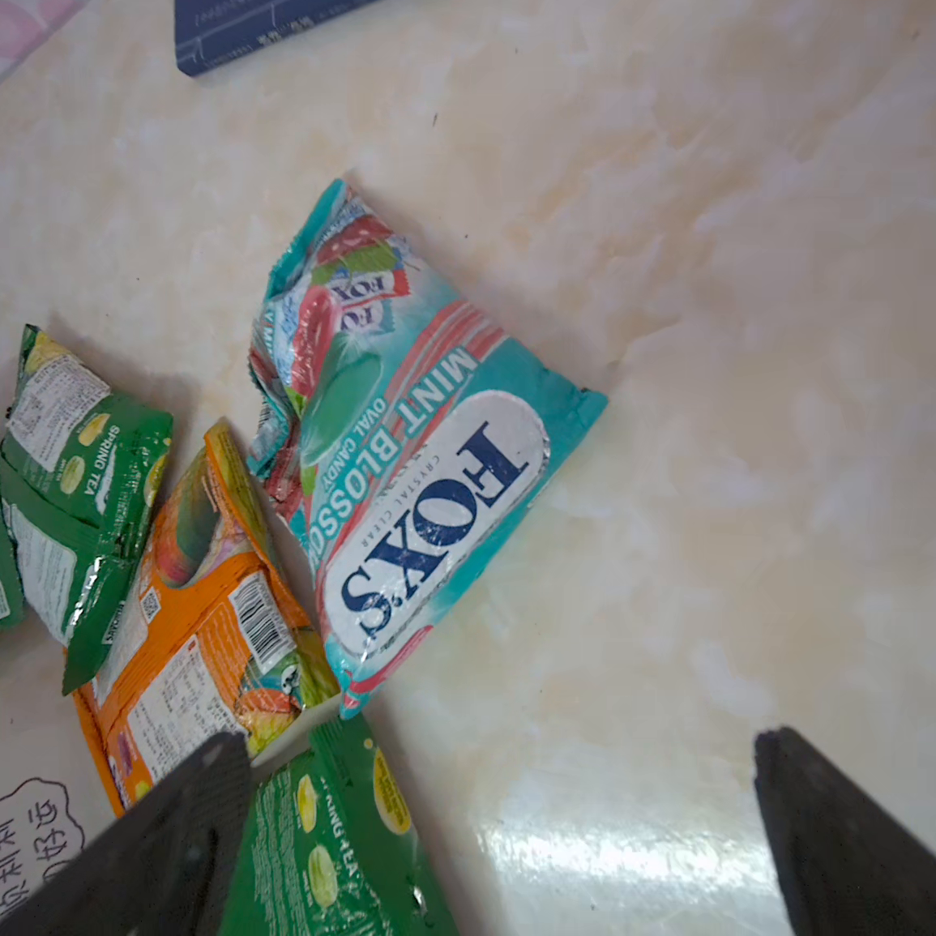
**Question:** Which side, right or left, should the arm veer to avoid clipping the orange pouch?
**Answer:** Right.

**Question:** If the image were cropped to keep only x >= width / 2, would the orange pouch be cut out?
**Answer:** Yes.

